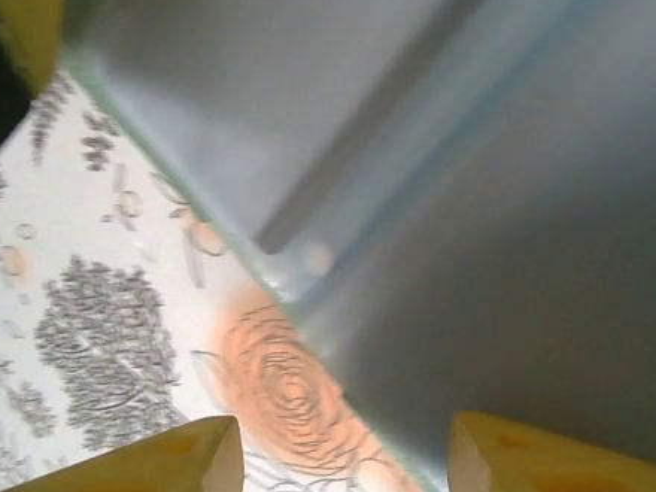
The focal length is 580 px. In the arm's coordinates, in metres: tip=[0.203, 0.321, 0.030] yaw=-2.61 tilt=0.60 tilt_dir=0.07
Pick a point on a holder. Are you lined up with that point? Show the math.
Holder: at (453, 85)
Spot straight below the gripper: (396, 392)
Gap right in the picture ≈ 0.011 m
Gap up in the picture ≈ 0.056 m
Picture right, in the arm's axes = (cos(yaw), sin(yaw)) = (cos(-2.61), sin(-2.61)) = (-0.862, -0.507)
Picture up, in the arm's axes = (-sin(yaw), cos(yaw)) = (0.507, -0.862)
Move = gap right * picture right + gap up * picture up = 0.011 * (-0.862, -0.507) + 0.056 * (0.507, -0.862) = (0.019, -0.054) m
Target = tip + move = (0.203, 0.321) + (0.019, -0.054) = (0.222, 0.267) m
Distance to move = sqrt(0.019^2 + (-0.054)^2) = 0.057 m
Lined up (within 0.02 m)? 0.057 >= 0.02, so no
